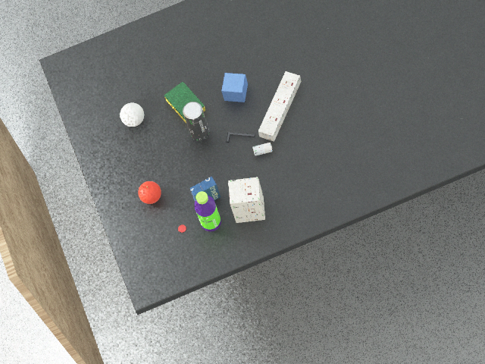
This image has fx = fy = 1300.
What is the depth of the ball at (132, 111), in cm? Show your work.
Physical span: about 6.3 cm
Opposite edges: (132, 103), (132, 126)
Span in pixels = 126 - 103 = 23 px
Depth = focal length * physical span / span in pixels = 1300 * 6.3 / 23 = 356.1 cm
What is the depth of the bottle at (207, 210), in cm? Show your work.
Physical span: about 5.3 cm
Opposite edges: (197, 214), (216, 207)
Span in pixels = sqrt((216 - 197)^2 + (214 - 207)^2) = 20 px
Depth = focal length * physical span / span in pixels = 1300 * 5.3 / 20 = 344.5 cm
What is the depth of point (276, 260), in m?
4.057
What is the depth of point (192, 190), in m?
3.424
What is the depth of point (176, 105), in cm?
360.3
